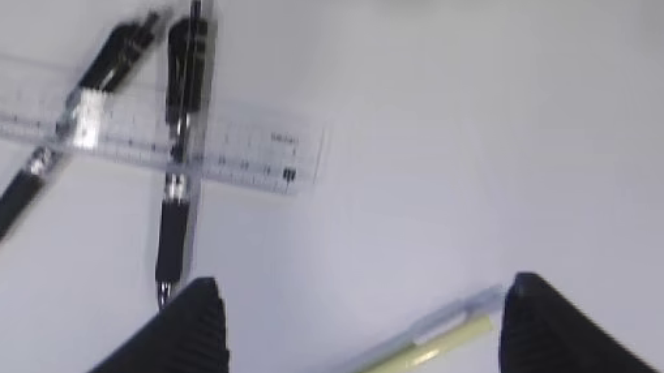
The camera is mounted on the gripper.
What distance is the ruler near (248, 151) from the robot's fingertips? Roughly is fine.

17 cm, roughly.

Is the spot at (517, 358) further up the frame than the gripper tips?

No.

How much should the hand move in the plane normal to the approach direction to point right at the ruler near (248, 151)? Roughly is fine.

Move 5 cm to the left and 4 cm down.

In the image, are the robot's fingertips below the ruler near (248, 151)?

Yes.

